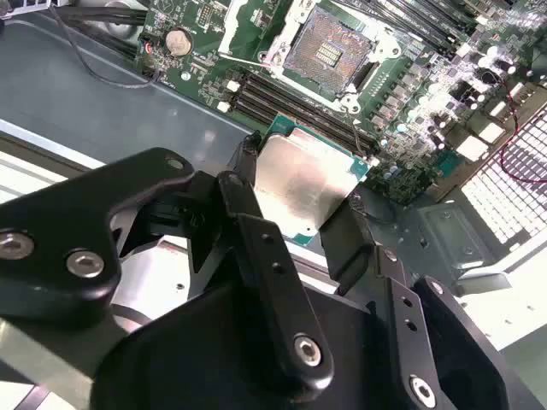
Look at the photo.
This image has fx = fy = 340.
The spot at 340,284 or the spot at 129,15, which one's closer? Tell me briefly.
Should be the spot at 340,284.
Depth to the spot at 348,345, please. Tell me briefly.
Approximately 0.078 m.
Is the spot at 337,382 or the spot at 537,114 the nearer one? Tell me briefly.
I'd say the spot at 337,382.
What distance separates the spot at 524,39 from the camera? Tell me briefly.
Around 0.268 m.
Please compute the straight-line distance between the spot at 348,345 and the spot at 129,15. Tell me briefly.
I'd say 0.307 m.
The spot at 107,102 closer than 0.12 m to the lens?
Nope
